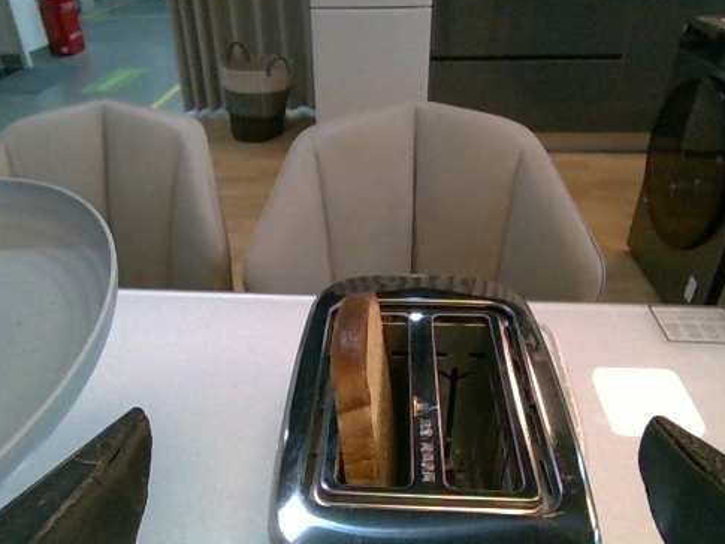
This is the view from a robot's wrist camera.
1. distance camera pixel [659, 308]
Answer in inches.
29 in from the camera.
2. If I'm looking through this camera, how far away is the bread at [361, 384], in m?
Roughly 0.29 m from the viewpoint.
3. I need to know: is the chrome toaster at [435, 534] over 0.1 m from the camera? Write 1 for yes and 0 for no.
1
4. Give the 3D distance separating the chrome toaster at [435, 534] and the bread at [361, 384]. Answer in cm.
That's roughly 8 cm.
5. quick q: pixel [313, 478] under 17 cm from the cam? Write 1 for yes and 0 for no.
0
